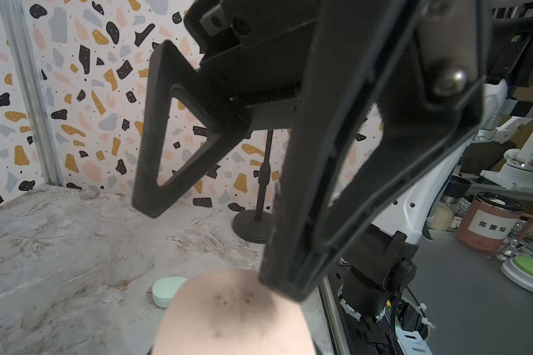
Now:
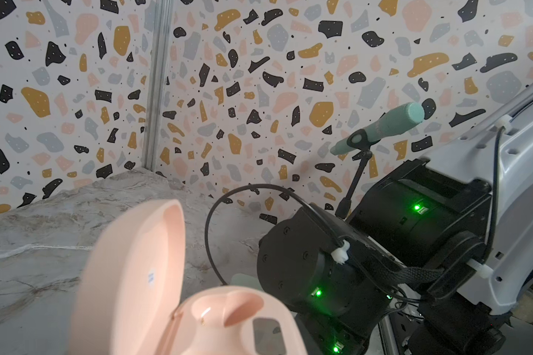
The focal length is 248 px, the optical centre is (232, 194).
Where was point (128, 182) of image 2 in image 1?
[24, 207]
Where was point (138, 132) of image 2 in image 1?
[25, 144]
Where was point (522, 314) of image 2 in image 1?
[438, 225]
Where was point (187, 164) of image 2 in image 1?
[99, 166]
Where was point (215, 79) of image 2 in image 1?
[100, 62]
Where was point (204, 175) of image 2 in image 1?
[122, 174]
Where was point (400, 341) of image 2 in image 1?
[336, 292]
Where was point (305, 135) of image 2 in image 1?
hidden
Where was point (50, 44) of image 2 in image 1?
out of view
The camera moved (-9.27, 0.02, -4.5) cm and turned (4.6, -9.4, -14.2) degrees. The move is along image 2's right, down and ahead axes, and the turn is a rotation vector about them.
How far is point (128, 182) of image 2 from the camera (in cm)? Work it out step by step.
Same point in image 1: (24, 207)
Lens distortion: small
With the camera's turn undone = (24, 207) rotated by (-4.6, 9.4, 14.2) degrees = (86, 183)
Disparity in x = 86 - 128 = -42 px
Pixels from centre = 86 - 232 = -146 px
Depth = (focal length * move right - pixels from centre * move ahead) / disparity = (248 * (-9.27) - (-146) * (-4.5)) / (-42) = (-2298.96 - 657) / (-42) = -2955.96 / (-42) = 70.4 cm
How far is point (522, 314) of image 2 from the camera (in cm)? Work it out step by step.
Same point in image 1: (438, 225)
Lens distortion: small, but non-square pixels can throw off triangulation
Depth ≈ 58.6 cm
